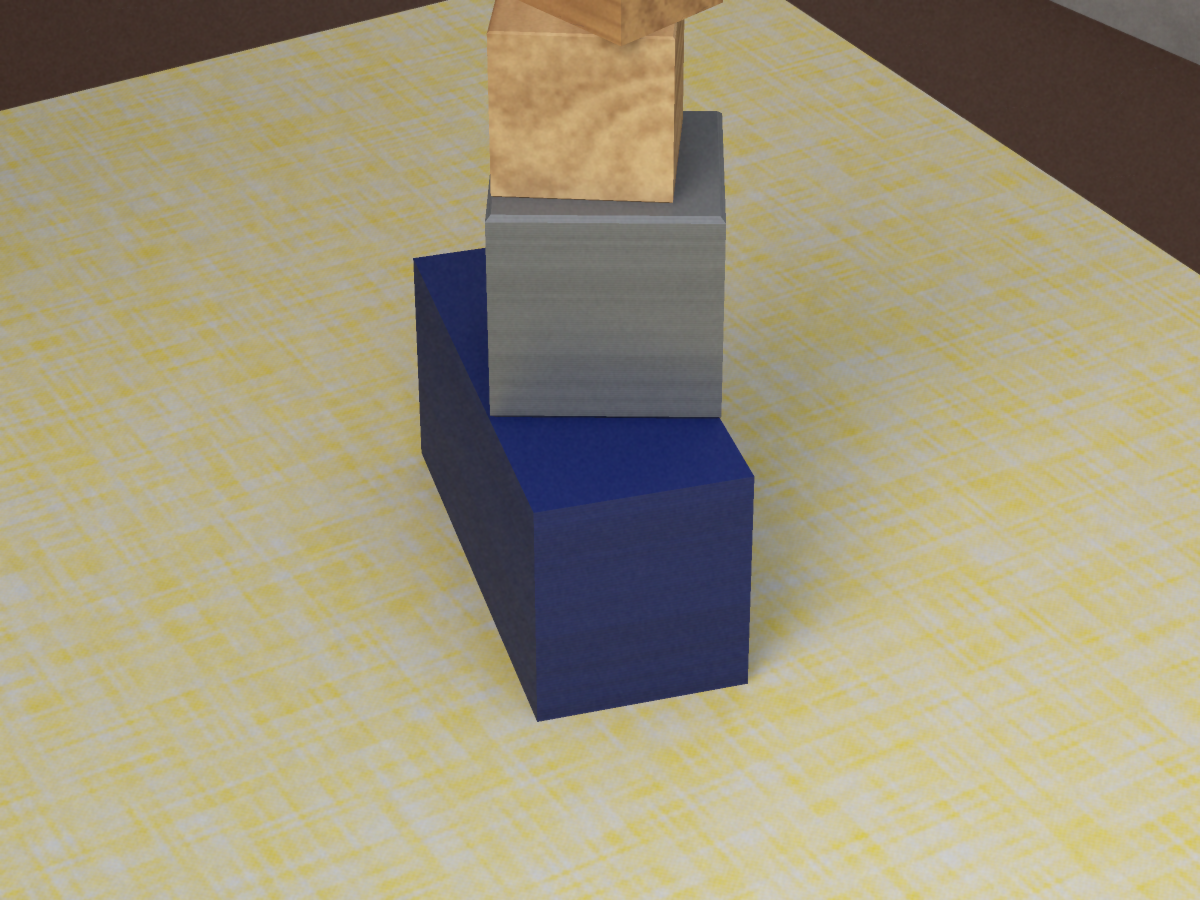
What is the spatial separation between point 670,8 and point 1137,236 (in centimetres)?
25.0

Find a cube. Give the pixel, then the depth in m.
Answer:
(581, 109), 0.586 m

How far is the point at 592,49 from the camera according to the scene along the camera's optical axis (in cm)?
57.8

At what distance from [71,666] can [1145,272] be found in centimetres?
30.5

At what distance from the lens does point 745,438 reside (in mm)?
709

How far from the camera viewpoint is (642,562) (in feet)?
1.983

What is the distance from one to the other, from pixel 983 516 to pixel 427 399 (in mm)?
131

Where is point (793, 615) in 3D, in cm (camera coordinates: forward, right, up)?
(65.0, 4.2, -3.6)

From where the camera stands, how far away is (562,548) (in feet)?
1.958

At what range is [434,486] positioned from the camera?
69.2cm

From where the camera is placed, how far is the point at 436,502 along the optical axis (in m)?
0.687

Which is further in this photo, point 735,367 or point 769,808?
point 735,367

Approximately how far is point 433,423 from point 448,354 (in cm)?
3.5

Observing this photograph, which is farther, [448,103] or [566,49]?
[448,103]

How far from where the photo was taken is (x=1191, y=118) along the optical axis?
9.079 ft

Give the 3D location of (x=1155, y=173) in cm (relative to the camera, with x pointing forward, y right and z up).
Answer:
(267.8, 50.1, 25.0)

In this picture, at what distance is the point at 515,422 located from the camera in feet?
2.026

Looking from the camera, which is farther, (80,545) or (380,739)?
(80,545)
